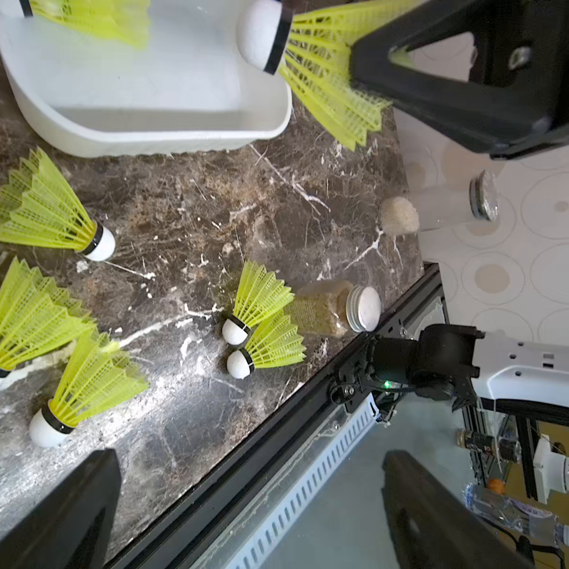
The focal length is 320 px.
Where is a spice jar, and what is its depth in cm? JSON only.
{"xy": [334, 307], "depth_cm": 32.0}
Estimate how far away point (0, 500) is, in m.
0.219
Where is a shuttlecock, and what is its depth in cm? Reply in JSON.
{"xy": [40, 216], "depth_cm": 19.9}
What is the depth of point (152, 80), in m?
0.300
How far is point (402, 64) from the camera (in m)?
0.136
